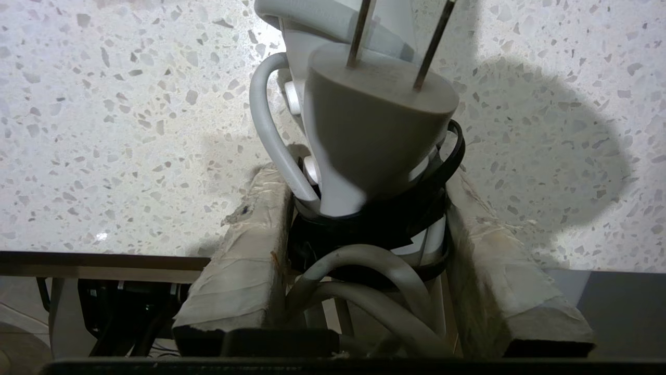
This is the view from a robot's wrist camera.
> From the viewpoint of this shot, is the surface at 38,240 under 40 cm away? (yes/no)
yes
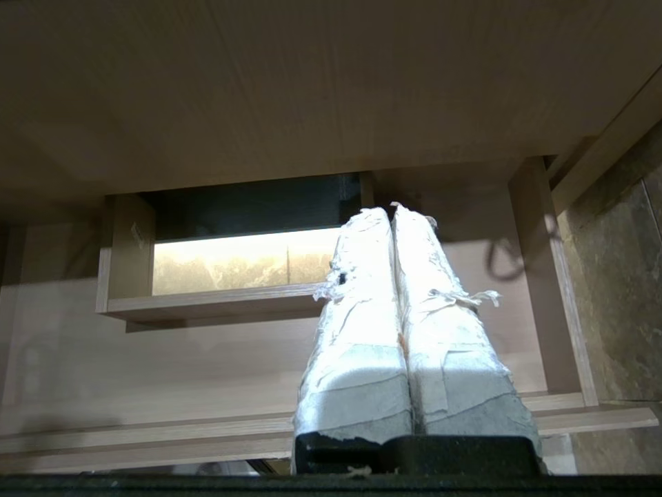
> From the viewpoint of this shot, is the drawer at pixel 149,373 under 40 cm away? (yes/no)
no
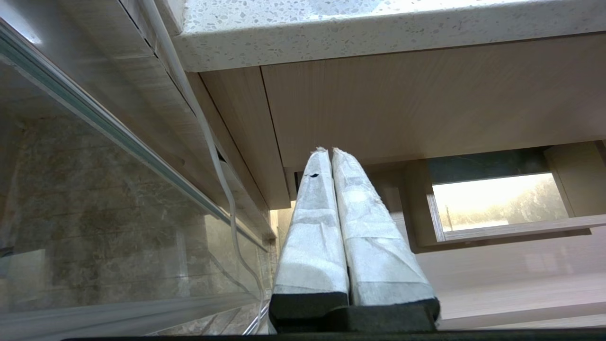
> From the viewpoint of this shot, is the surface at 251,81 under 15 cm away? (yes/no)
no
